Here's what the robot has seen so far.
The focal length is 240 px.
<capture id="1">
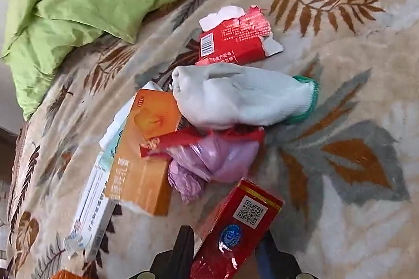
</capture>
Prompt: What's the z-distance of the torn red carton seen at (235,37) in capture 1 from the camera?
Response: 22.2 centimeters

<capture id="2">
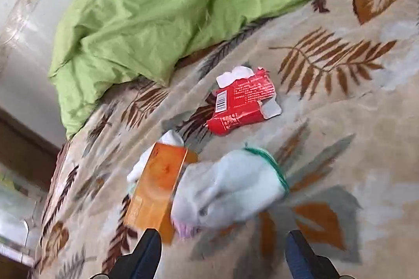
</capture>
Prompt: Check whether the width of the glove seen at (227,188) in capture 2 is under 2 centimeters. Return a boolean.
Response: false

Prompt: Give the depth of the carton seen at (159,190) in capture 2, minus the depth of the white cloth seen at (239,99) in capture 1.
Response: 9.0 centimeters

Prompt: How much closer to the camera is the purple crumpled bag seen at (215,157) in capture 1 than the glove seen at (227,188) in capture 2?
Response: 4.3 centimeters

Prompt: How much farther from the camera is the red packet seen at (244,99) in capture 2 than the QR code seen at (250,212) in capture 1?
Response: 16.4 centimeters

